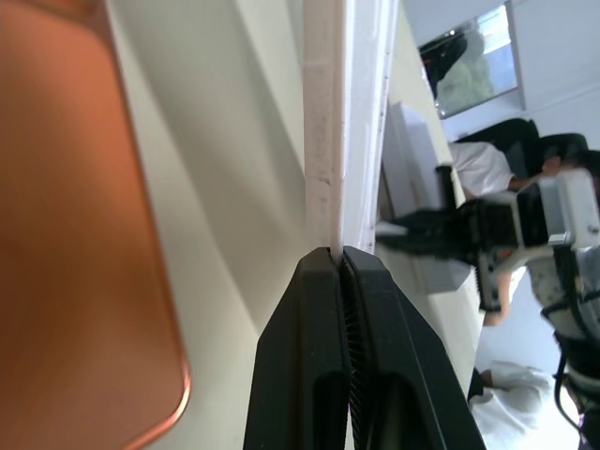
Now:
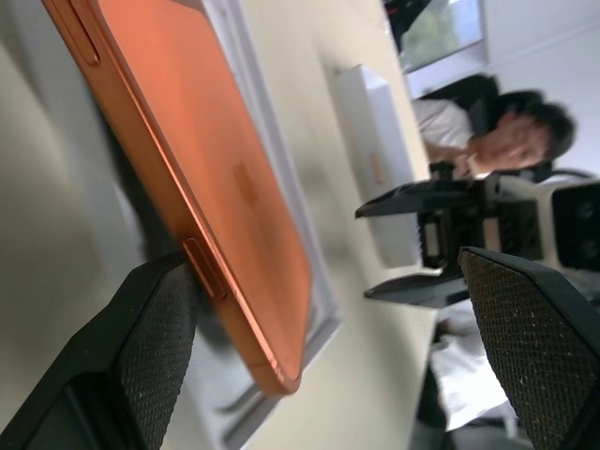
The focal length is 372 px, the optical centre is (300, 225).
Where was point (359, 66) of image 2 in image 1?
[399, 103]
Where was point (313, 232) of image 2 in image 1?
hidden
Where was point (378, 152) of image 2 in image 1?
[417, 180]
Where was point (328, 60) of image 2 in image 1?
hidden
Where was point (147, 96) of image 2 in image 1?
moved
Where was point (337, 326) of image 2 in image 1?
hidden
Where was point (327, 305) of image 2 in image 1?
hidden
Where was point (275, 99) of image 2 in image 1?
hidden
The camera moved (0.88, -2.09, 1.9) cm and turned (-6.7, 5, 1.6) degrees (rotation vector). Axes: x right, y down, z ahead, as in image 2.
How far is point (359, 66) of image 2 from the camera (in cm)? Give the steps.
In image 1: (399, 103)
Lens distortion: small
Corrected for the turn = (399, 103) rotated by (6.7, -5, -1.6) degrees = (365, 53)
Shift in y = 53 − 66 = -13 px
Pixels from centre = 53 − 225 = -172 px
Depth = (focal length × move down − pixels from centre × move ahead) ÷ shift = (372 × (-2.09) − (-172) × 1.9) ÷ (-13) = (-777.48 − (-326.8)) ÷ (-13) = -450.68 ÷ (-13) = 34.7 cm
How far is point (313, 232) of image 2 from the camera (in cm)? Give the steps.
In image 1: hidden, so can't triangulate
Depth by eye ≈ 22.7 cm
